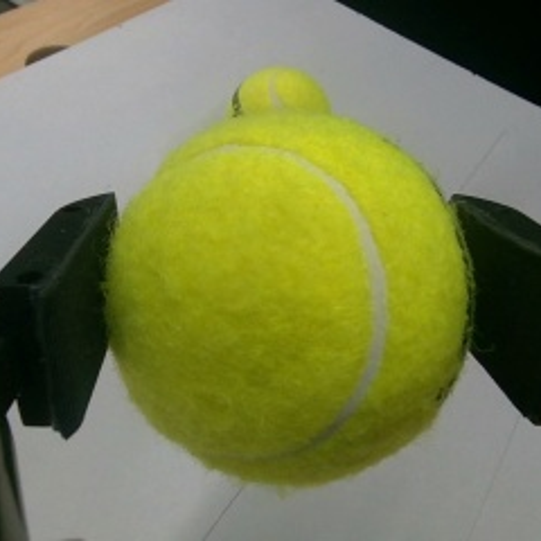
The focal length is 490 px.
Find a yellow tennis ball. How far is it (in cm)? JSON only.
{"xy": [287, 287], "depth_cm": 7.6}
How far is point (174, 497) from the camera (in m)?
0.208
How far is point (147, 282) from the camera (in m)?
0.085
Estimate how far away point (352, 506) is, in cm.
21.7
